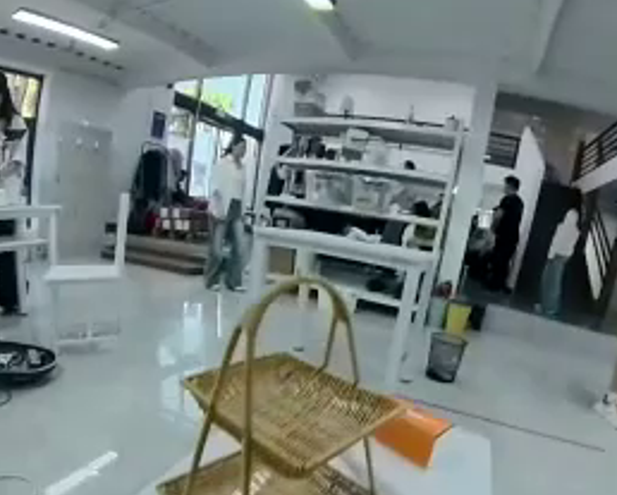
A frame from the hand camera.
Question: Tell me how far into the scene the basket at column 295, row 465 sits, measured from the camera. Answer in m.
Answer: 0.23 meters

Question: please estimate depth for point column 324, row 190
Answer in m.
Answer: 3.60 meters

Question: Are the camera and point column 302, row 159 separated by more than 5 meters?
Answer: nope

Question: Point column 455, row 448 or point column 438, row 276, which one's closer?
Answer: point column 455, row 448

